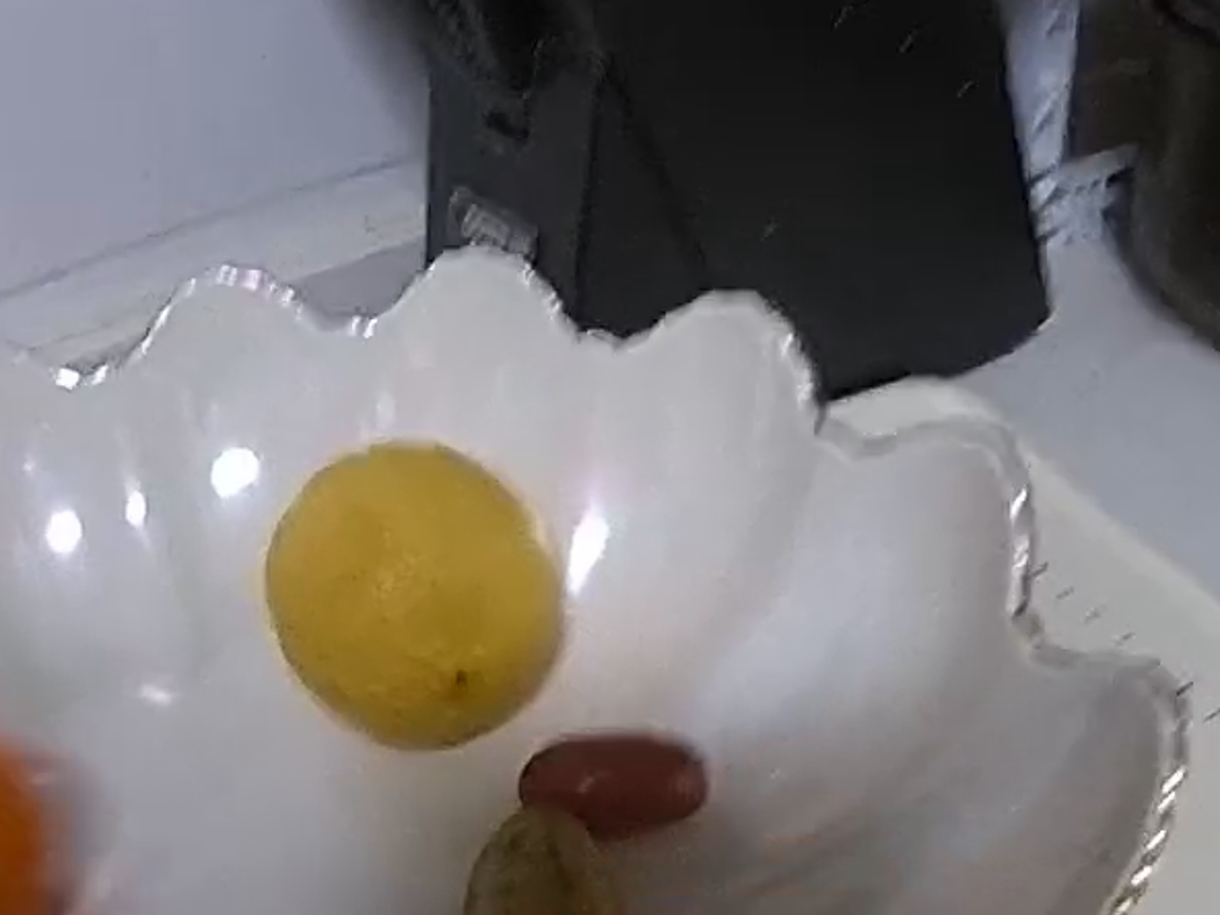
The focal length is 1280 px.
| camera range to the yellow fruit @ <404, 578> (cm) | 21.5 |
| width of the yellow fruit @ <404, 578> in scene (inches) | 2.3 |
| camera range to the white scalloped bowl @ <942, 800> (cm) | 20.2 |
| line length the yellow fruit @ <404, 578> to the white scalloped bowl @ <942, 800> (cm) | 9.9 |
